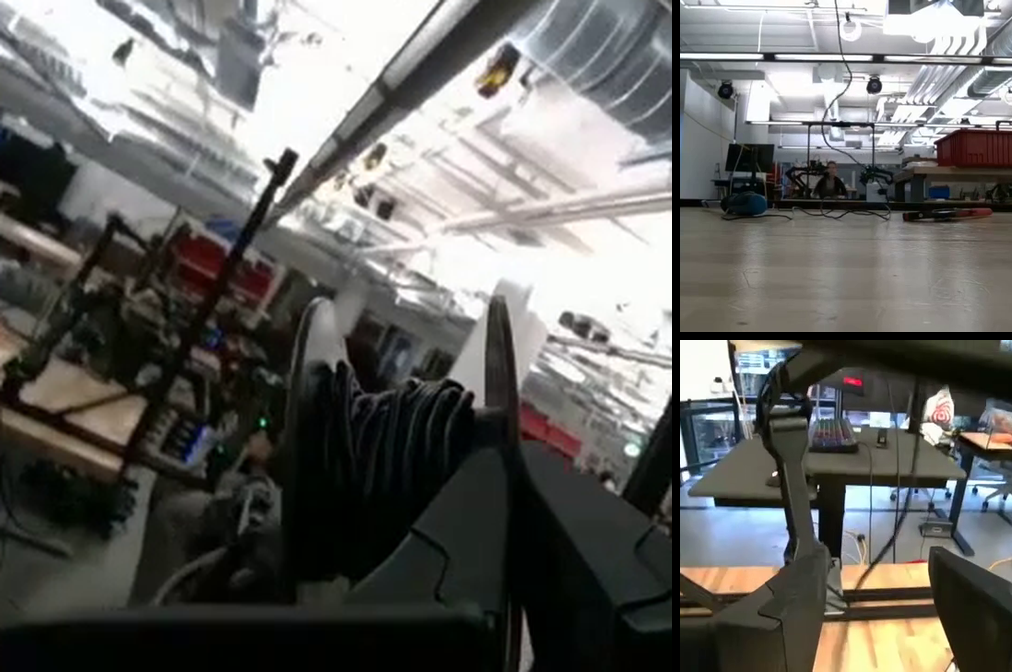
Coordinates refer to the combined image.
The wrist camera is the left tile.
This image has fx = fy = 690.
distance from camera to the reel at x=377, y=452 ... 12.2 cm
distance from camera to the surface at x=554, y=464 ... 8.9 cm
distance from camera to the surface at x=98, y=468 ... 211.2 cm
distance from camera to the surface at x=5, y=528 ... 305.7 cm
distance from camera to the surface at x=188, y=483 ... 241.5 cm
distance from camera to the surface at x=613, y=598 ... 5.8 cm
